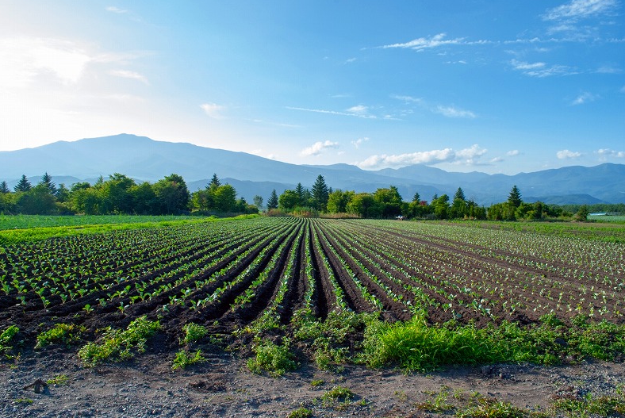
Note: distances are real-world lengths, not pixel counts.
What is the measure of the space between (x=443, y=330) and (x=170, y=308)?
21.0ft

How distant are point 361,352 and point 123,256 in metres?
14.7

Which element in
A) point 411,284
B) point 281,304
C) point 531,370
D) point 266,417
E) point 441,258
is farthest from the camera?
point 441,258

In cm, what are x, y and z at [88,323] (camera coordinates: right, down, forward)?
(-491, 251, 784)

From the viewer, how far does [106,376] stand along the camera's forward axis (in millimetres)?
5657

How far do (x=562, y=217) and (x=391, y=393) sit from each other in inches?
3481

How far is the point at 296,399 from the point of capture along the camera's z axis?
506 cm

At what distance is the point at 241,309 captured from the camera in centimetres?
916

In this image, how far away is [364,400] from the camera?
197 inches

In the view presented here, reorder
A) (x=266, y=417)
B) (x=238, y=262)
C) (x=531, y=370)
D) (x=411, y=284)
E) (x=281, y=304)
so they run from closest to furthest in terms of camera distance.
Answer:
(x=266, y=417)
(x=531, y=370)
(x=281, y=304)
(x=411, y=284)
(x=238, y=262)

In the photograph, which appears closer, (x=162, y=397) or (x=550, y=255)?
(x=162, y=397)

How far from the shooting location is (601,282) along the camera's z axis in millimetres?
13739

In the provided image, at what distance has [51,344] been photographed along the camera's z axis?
6.67 metres

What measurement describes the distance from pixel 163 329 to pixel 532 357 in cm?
721

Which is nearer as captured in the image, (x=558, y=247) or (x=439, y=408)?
(x=439, y=408)

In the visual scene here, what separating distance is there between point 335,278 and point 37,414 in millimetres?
10080

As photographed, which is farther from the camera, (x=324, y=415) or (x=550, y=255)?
(x=550, y=255)

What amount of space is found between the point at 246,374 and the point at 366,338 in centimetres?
255

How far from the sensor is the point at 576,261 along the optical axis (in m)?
19.0

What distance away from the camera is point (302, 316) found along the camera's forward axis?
8.61 m

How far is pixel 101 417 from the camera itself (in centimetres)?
451

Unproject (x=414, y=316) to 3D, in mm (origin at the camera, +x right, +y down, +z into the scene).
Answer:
(2437, 2563, 8534)

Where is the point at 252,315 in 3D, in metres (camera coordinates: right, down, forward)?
(-1.52, 2.71, 9.08)
